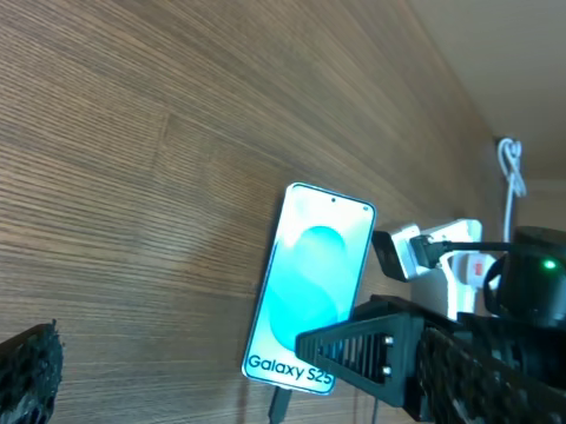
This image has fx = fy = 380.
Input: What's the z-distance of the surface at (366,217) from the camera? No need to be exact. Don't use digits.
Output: Twenty-nine centimetres
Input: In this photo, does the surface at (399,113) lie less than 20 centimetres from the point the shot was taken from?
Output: No
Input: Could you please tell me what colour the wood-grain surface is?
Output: Brown
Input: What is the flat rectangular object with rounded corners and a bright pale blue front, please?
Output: It is a phone showing the text "Galaxy S25".
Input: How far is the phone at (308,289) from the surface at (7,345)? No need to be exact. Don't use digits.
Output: Twenty-two centimetres
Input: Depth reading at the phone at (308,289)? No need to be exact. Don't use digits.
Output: Twenty-eight centimetres
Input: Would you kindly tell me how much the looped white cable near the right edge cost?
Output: Sorry, I can't tell from the photo.
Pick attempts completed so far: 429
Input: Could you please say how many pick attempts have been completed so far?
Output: 429 pick attempts
